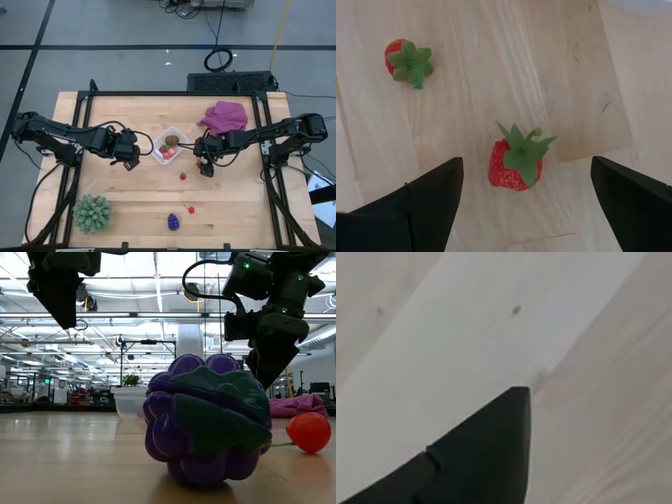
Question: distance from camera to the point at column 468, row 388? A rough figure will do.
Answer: ~29 centimetres

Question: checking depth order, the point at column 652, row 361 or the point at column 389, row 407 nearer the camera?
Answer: The point at column 652, row 361

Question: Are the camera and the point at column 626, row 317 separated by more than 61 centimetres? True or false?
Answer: False

